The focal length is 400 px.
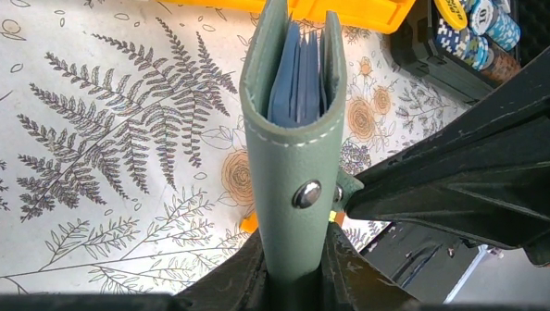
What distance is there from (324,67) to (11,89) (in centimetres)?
19.0

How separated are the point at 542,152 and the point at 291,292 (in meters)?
0.09

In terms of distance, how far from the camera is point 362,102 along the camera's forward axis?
15.26 inches

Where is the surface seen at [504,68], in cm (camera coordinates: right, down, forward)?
(27.1, -10.4, 45.4)

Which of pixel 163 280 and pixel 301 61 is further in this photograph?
pixel 163 280

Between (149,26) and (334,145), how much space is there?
0.23m

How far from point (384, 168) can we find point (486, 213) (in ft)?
0.17

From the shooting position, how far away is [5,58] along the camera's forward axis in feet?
0.71

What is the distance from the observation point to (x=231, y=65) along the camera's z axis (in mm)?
300

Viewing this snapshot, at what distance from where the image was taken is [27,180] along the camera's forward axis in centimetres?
21.3

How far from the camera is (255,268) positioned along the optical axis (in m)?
0.09

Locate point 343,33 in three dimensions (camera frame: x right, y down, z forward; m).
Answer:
(0.066, -0.116, 0.383)

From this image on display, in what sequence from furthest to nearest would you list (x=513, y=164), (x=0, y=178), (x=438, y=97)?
(x=438, y=97) > (x=0, y=178) > (x=513, y=164)

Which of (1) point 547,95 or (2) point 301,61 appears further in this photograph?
(1) point 547,95

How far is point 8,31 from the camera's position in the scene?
0.22m

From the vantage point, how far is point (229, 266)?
0.10 meters

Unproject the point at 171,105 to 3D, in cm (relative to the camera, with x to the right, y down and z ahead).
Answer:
(-6.6, -3.2, 26.7)

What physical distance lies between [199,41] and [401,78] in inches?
9.56

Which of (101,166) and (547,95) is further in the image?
(101,166)

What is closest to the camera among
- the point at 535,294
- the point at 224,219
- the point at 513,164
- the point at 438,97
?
the point at 513,164

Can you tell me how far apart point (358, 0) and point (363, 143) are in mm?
128

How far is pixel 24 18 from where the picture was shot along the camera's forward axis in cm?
22.4

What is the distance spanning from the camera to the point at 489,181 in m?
0.14
